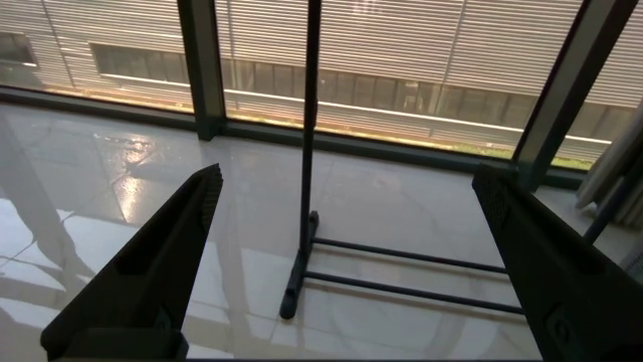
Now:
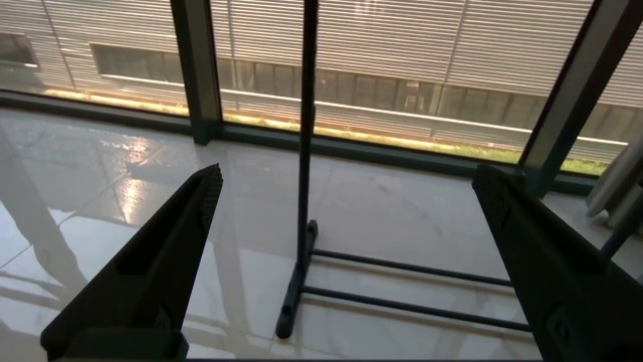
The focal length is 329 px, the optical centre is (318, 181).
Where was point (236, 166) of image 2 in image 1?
[239, 161]
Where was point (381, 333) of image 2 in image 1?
[380, 316]
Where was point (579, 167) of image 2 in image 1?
[567, 162]
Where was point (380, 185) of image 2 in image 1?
[378, 179]
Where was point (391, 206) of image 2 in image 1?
[389, 199]
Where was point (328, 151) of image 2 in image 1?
[328, 146]
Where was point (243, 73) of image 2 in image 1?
[243, 73]
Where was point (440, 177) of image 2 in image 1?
[436, 172]
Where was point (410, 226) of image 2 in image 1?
[407, 218]
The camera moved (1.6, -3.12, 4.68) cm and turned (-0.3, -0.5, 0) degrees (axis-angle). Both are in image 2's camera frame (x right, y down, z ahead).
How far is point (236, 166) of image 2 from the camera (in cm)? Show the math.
Match in image 1: (239, 161)
Lens distortion: small
With the camera's turn undone = (239, 161) rotated by (0.3, 0.5, 0) degrees = (242, 159)
Parallax in y = 159 − 166 = -7 px, too small to triangulate
Depth by eye ≈ 133.7 cm
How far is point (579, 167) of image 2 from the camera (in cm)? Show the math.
Match in image 1: (567, 162)
Lens distortion: small
With the camera's turn undone = (567, 162) rotated by (0.3, 0.5, 0) degrees = (572, 160)
Parallax in x = 572 − 579 = -7 px, too small to triangulate
Depth by eye ≈ 134.7 cm
